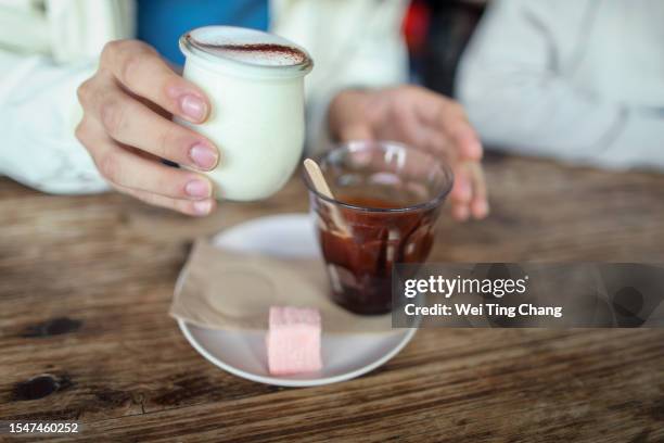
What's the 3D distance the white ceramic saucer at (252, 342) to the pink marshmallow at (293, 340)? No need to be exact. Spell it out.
four centimetres
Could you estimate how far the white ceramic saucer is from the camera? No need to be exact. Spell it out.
forty-six centimetres
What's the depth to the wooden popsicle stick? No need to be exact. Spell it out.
forty-six centimetres
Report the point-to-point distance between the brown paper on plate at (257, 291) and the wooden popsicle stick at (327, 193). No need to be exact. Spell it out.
eight centimetres
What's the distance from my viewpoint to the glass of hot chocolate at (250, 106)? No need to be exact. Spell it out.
forty centimetres
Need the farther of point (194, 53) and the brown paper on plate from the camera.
the brown paper on plate
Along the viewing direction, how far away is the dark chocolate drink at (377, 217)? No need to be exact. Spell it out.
forty-five centimetres
